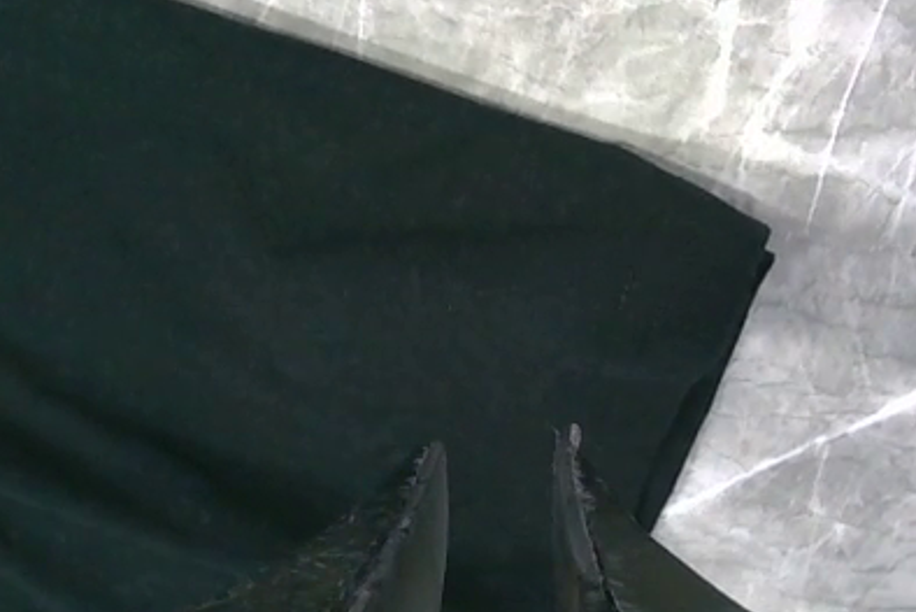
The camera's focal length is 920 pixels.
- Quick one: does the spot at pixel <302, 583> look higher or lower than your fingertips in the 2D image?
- In the 2D image, the spot at pixel <302, 583> appears lower than the fingertips.
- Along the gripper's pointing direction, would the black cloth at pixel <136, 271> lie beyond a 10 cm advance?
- Nope.
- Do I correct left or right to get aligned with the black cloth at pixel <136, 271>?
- Looks like left.
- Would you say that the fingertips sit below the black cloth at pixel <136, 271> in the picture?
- Yep.
